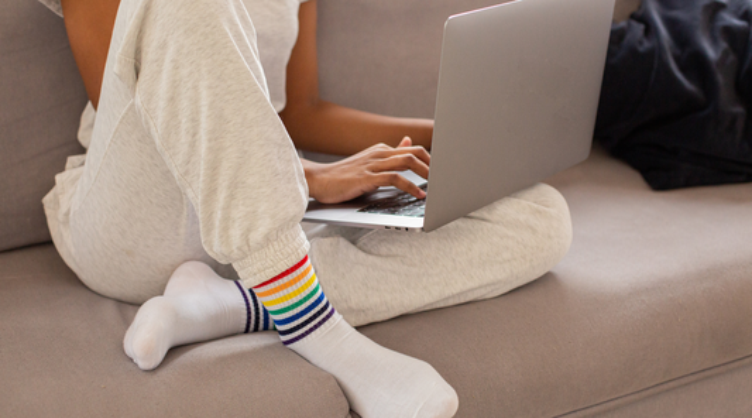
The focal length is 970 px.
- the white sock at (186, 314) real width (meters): 0.09
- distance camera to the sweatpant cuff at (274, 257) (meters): 1.18
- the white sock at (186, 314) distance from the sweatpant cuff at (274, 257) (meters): 0.19
